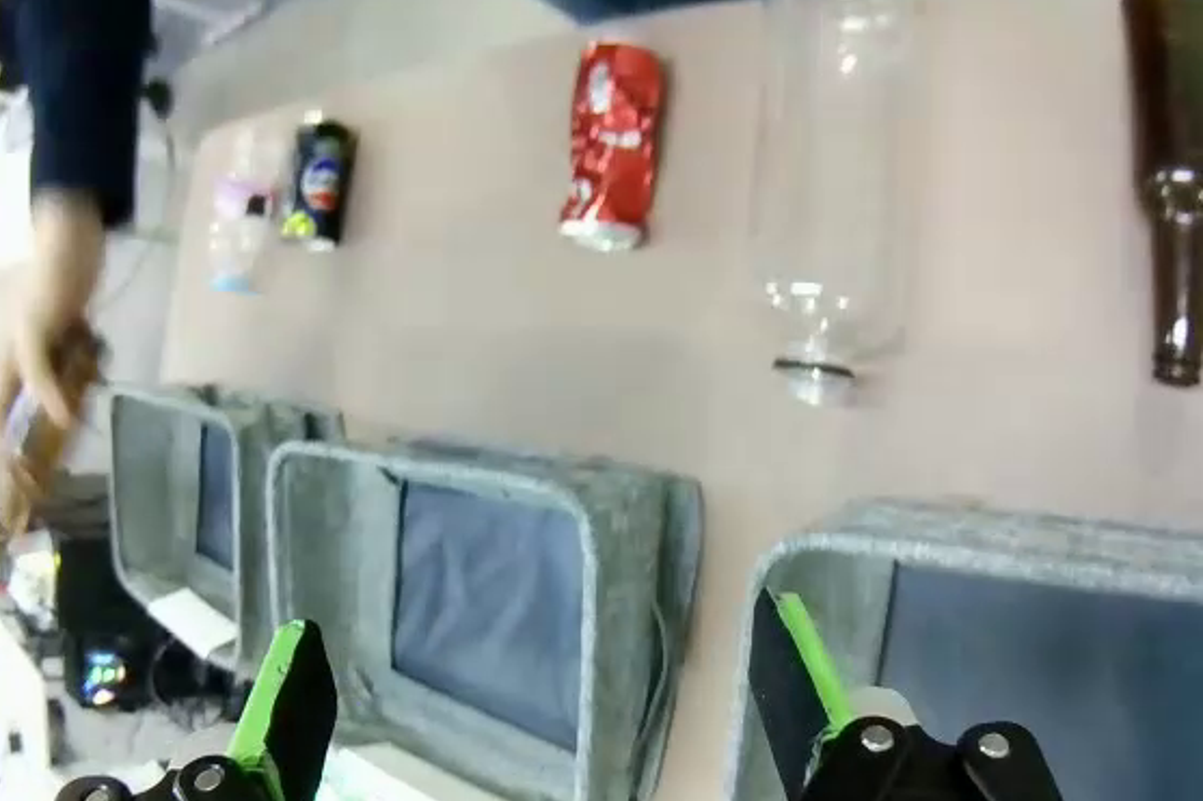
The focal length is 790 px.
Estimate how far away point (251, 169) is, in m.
0.804
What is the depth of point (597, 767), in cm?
39.4
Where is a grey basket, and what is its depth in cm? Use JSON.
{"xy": [335, 510], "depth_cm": 59.7}
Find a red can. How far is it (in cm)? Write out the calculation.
Position in the image: (620, 89)
Endpoints: (570, 142), (656, 151)
Apparent size = √((656 − 570)² + (151 − 142)²) = 86 px
Physical size ≈ 5.3 cm
Depth = focal length × physical size / apparent size = 790 × 5.3 / 86 = 48.7 cm
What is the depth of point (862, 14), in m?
0.379
